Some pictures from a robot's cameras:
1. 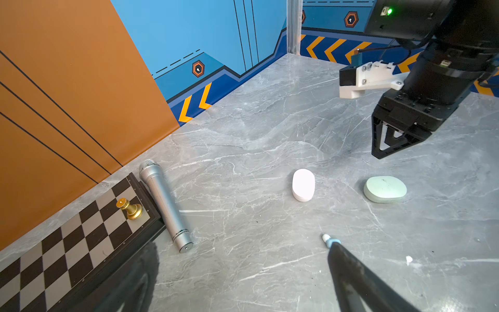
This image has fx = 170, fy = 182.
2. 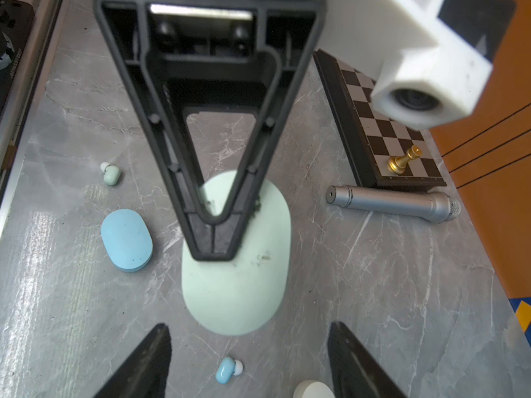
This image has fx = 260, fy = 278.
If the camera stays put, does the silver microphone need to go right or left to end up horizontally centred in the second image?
left
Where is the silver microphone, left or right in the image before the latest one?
left
